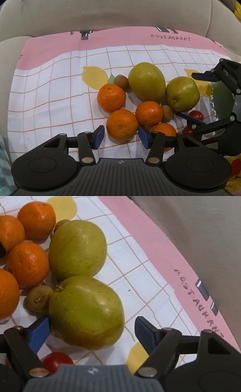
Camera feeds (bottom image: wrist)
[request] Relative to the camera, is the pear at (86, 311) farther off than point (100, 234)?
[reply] no
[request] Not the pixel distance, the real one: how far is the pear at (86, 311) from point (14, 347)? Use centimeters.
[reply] Around 7.0 cm.
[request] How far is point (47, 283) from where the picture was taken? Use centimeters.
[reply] Approximately 18.0 cm.
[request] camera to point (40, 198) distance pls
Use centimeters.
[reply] 22.2 cm or so.
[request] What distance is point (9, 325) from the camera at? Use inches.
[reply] The camera is 5.7 in from point (9, 325).
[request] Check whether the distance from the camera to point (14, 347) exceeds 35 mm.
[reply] yes
